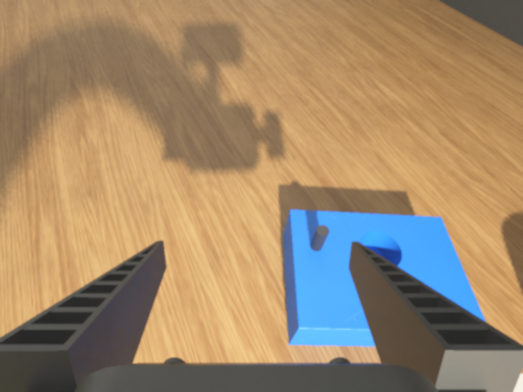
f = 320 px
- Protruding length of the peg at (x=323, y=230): 1.0 in
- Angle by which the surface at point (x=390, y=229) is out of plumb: 89 deg
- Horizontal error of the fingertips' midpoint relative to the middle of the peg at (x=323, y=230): 3.9 in
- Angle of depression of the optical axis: 51 deg
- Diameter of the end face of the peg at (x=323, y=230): 0.4 in
